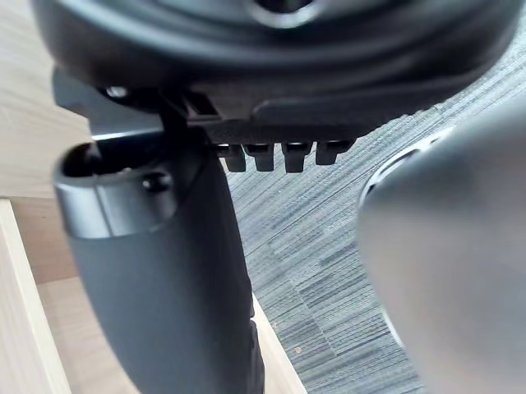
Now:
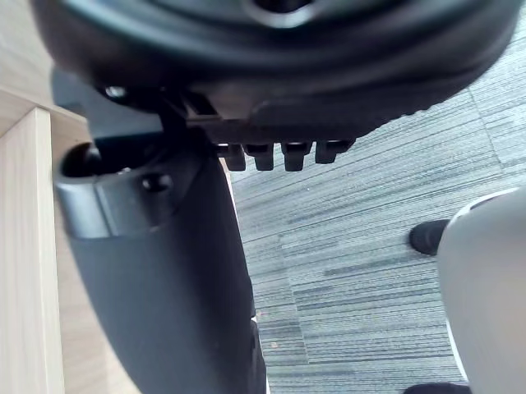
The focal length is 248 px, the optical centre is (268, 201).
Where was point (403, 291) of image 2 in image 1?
hidden
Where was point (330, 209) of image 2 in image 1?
[305, 203]
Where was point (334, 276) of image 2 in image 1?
[331, 263]
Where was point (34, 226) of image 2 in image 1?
[20, 311]
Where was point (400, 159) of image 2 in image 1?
hidden
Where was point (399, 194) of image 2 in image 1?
[360, 167]
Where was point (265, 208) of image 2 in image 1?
[248, 222]
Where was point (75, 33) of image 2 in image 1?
on the gripper
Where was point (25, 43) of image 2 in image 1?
out of view
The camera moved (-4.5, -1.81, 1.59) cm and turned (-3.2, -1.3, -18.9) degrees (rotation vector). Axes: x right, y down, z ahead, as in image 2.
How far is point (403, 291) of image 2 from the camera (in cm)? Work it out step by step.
In image 1: hidden, so can't triangulate
Estimated depth ≈ 53.5 cm
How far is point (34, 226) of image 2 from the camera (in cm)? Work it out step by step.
In image 1: (20, 311)
Lens distortion: too large to triangulate
Estimated depth ≈ 31.1 cm
